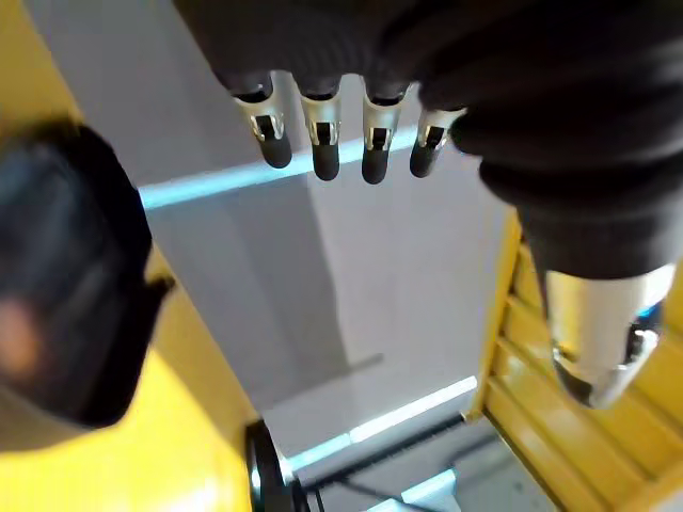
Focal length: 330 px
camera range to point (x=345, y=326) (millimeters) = 1058
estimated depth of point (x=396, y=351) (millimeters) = 1238
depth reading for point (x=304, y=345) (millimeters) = 1040
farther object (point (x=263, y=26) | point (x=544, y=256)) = point (x=544, y=256)
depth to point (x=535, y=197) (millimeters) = 70
